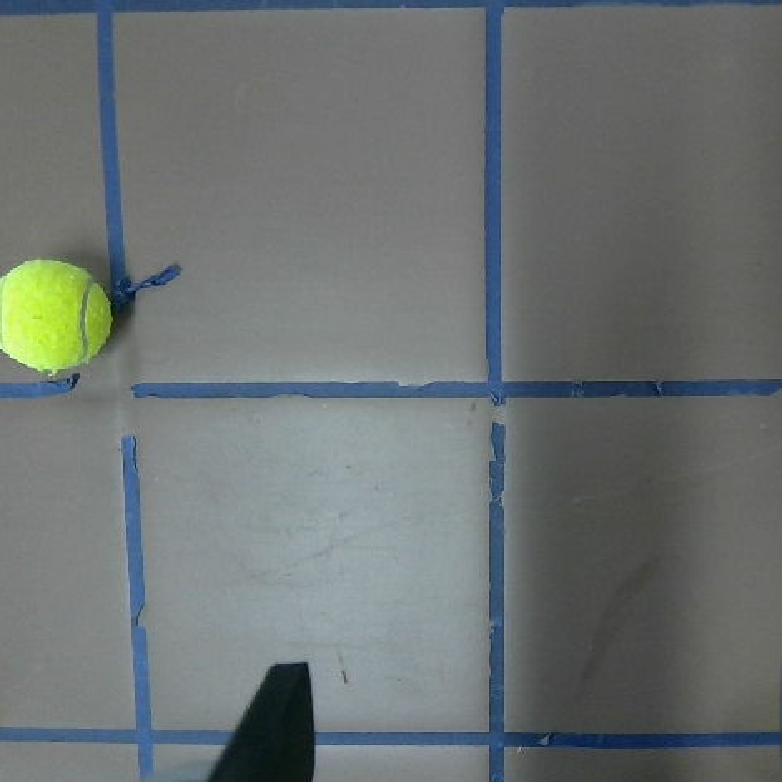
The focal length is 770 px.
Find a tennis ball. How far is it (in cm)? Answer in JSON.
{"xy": [47, 316], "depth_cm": 44.0}
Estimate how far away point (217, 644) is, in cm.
52.1
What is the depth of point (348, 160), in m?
0.484
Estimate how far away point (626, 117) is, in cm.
47.9
